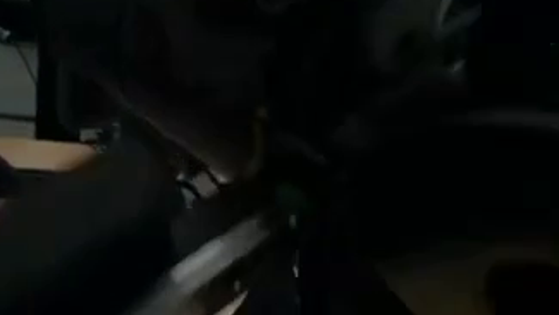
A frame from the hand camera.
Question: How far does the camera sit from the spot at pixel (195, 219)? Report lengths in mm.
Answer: The camera is 110 millimeters from the spot at pixel (195, 219).

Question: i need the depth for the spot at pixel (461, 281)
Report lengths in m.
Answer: It's about 0.102 meters away.

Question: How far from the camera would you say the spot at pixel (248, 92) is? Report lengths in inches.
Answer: Looks like 4.6 inches.

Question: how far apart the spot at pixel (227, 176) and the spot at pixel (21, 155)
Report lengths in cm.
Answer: Close to 62.0 centimeters.

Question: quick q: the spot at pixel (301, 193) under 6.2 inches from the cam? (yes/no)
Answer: Yes.

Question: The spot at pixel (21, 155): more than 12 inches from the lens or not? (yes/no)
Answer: Yes.

